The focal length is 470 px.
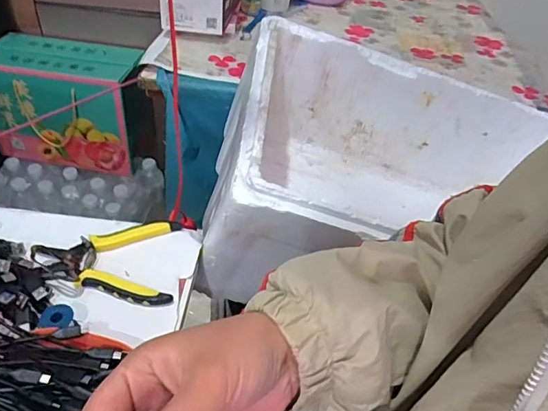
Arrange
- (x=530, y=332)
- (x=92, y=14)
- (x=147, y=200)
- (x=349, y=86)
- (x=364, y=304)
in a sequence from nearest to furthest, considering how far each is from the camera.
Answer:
(x=530, y=332) → (x=364, y=304) → (x=349, y=86) → (x=92, y=14) → (x=147, y=200)

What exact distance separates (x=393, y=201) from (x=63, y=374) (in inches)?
23.97

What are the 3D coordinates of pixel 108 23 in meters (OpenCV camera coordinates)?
(-0.353, -0.389, 0.990)

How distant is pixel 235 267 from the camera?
0.548m

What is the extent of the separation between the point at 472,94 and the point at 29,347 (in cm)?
67.0

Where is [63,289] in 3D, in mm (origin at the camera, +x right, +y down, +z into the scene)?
(-217, 87, 477)

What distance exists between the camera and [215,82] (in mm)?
795

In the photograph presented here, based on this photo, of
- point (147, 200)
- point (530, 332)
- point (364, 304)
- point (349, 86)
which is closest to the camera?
point (530, 332)

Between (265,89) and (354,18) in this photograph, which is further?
(354,18)

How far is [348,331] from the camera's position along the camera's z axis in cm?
27.5

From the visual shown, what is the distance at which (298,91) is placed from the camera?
28.87 inches

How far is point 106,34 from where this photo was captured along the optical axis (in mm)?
1012

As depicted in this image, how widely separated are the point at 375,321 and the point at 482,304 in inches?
2.33

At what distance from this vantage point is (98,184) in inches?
40.23

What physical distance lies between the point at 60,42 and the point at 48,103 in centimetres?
14.9

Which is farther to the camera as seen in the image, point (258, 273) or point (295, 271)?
point (258, 273)

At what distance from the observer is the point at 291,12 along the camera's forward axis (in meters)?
1.039

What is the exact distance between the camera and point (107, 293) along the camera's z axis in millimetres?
477

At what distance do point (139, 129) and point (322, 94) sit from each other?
517 mm

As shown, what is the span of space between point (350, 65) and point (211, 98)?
0.795 ft

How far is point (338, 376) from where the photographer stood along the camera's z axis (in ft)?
0.916

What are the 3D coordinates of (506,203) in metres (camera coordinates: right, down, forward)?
(0.137, -0.001, 0.284)

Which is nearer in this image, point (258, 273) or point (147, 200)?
point (258, 273)
